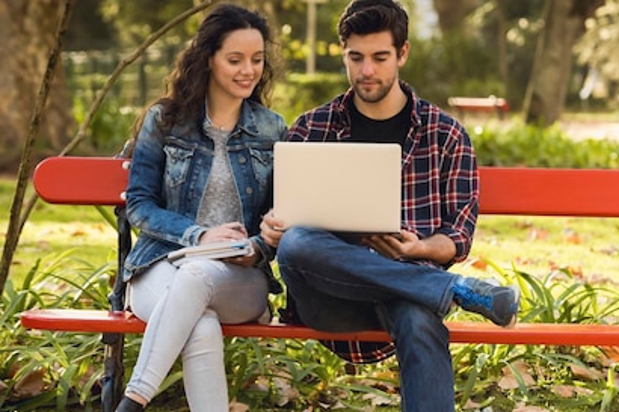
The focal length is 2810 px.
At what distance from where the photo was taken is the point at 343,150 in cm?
796

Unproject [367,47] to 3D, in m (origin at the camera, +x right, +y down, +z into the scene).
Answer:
(0.17, -0.47, 8.42)

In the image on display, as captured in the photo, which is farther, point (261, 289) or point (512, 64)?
point (512, 64)

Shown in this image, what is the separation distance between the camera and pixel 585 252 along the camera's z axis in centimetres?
1618

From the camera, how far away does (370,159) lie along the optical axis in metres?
7.92

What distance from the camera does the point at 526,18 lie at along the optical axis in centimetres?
7085

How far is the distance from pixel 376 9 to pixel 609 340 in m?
1.20

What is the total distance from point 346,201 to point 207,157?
33.6 inches

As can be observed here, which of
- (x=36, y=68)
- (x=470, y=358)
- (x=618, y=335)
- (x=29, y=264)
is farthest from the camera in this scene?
(x=36, y=68)

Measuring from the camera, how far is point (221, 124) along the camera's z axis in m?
8.84

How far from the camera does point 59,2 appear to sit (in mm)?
26201

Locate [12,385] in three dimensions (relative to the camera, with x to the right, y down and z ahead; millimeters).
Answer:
(-1002, 607, 9497)

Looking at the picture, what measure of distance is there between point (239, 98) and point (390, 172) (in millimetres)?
1049

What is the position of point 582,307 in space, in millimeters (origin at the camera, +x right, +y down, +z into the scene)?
(1037, 385, 10675)

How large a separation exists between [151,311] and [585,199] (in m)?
1.56

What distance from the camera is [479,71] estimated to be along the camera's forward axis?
61107 millimetres

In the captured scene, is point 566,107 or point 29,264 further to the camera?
point 566,107

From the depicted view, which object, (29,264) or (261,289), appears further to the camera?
(29,264)

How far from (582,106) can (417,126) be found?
56.9 m

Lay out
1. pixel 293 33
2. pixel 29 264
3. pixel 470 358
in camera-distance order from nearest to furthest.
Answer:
pixel 470 358, pixel 29 264, pixel 293 33

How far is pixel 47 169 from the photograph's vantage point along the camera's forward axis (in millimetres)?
9080

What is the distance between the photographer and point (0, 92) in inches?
1018

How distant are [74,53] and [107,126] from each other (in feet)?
103
